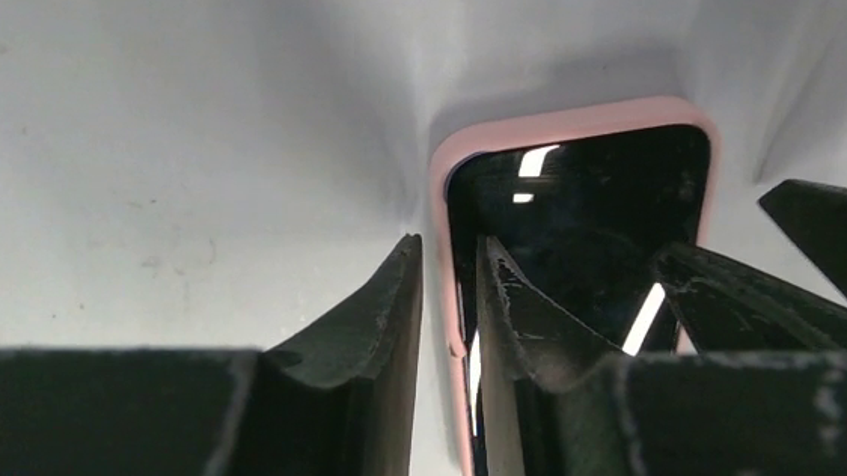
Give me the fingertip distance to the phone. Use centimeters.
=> 3.7 cm
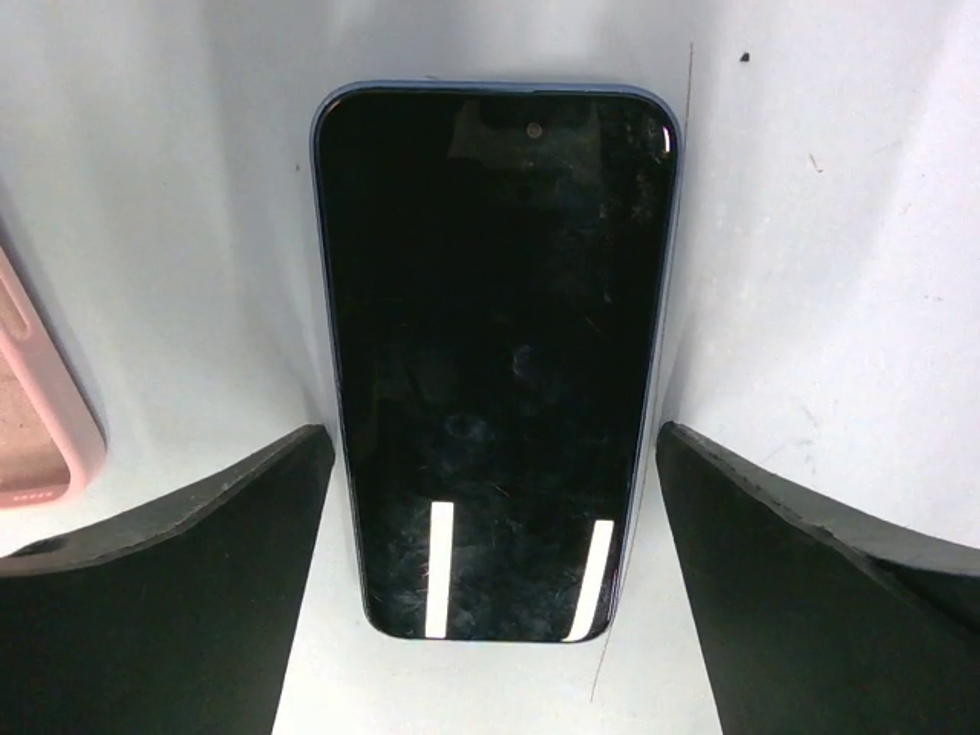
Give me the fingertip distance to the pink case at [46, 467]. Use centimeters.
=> 12.0 cm
